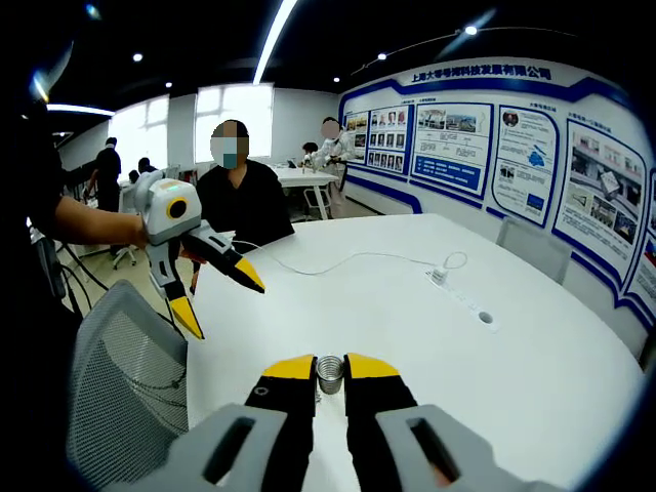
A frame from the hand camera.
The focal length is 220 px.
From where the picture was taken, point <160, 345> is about 25.3 centimetres away.
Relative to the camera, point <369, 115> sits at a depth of 325.1 centimetres.
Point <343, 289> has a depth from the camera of 48.5 centimetres.
